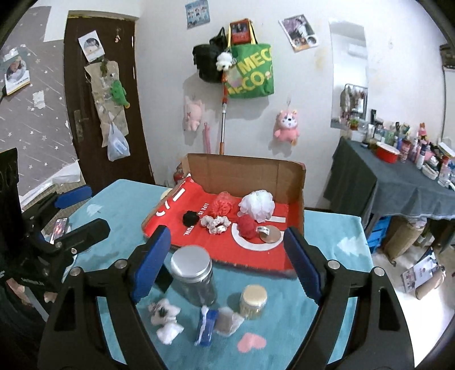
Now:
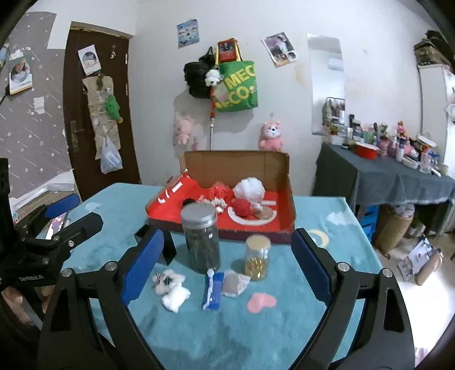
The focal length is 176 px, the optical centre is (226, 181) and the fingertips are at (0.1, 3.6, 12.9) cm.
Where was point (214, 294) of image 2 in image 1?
[206, 332]
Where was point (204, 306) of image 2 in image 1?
[195, 343]
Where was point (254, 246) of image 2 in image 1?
[250, 298]
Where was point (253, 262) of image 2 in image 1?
[248, 309]
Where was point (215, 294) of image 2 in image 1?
[207, 332]
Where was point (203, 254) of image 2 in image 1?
[198, 290]
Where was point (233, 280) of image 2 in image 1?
[226, 319]
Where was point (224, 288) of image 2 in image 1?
[217, 327]
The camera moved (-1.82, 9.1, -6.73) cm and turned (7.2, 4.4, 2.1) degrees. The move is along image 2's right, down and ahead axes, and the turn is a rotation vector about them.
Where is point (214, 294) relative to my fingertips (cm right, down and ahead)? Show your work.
Match in image 1: (206, 332)
Lens distortion: too large to triangulate
Estimated depth ≈ 23.7 cm
Right of the camera ≈ -1.8 cm
Down from the camera ≈ 17.9 cm
Offset = (right, down, depth) - fingertips = (-1.8, 17.9, 23.7) - (0.1, 3.6, 12.9) = (-1.9, 14.3, 10.8) cm
Is that point where the fingertips would close? no
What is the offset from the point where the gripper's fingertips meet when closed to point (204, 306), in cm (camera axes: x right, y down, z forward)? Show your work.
Match in image 1: (195, 343)
Lens distortion: too large to triangulate
Estimated depth ≈ 21.8 cm
Right of the camera ≈ -3.3 cm
Down from the camera ≈ 19.2 cm
Offset = (right, down, depth) - fingertips = (-3.3, 19.2, 21.8) - (0.1, 3.6, 12.9) = (-3.4, 15.6, 8.9) cm
Is that point where the fingertips would close? no
